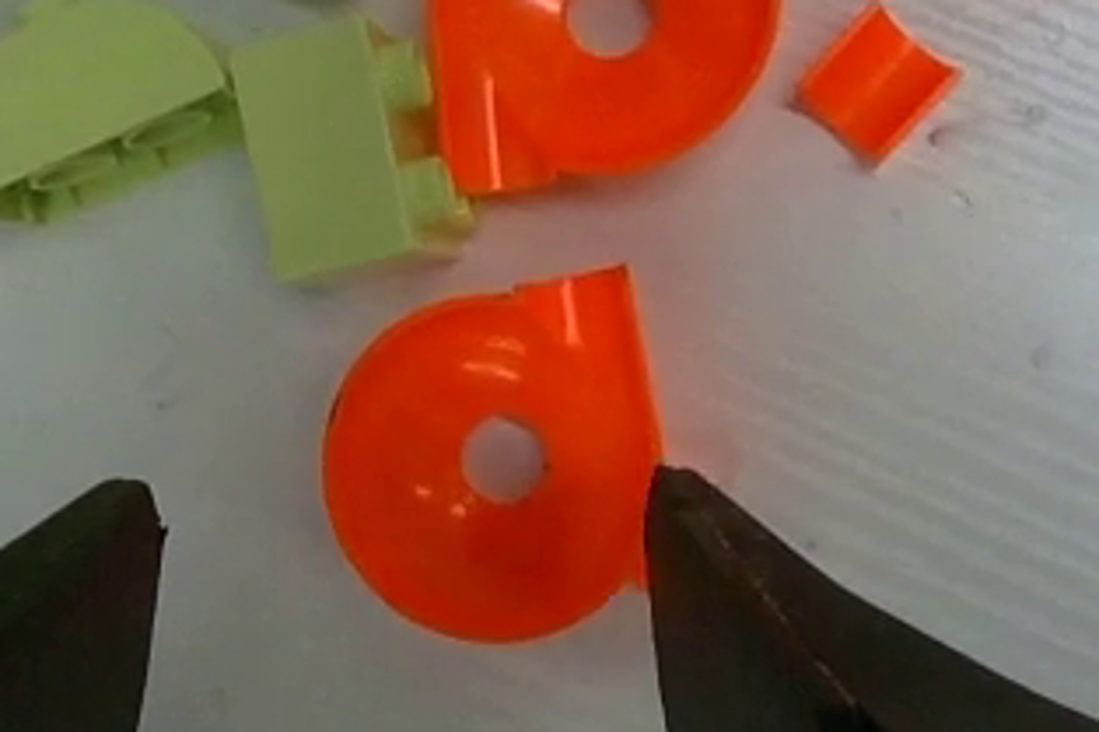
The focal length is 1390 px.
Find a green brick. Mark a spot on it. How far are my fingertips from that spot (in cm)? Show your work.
Where the fingertips would meet: pixel (399, 504), depth ≈ 14.9 cm
Green brick: pixel (337, 96), depth ≈ 18.0 cm
Forward = object depth − fingertip depth = 18.0 − 14.9 = 3.1 cm
Right of the fingertips ≈ -0.9 cm
Down from the fingertips ≈ -4.9 cm
Total distance = √(forward² + right² + down²) = √(3.1² + (-0.9)² + (-4.9)²) = 5.9 cm
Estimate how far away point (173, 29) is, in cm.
18.6
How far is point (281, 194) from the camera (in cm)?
18.2
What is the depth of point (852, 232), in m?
0.20
